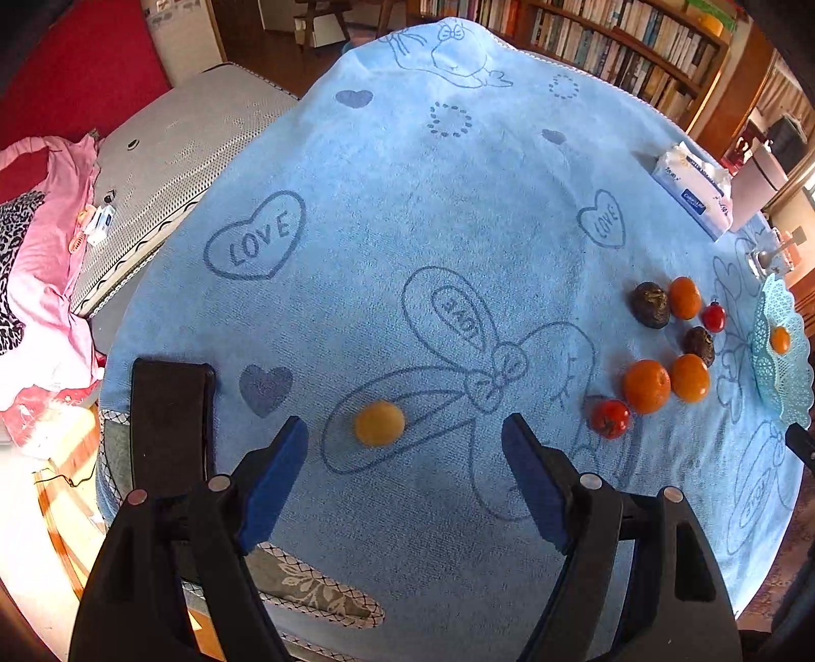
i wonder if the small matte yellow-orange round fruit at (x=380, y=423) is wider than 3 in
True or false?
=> false
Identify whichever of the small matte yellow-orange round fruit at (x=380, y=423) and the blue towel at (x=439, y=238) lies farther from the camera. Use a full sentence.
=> Of the pair the small matte yellow-orange round fruit at (x=380, y=423) and the blue towel at (x=439, y=238), the one farther out is the blue towel.
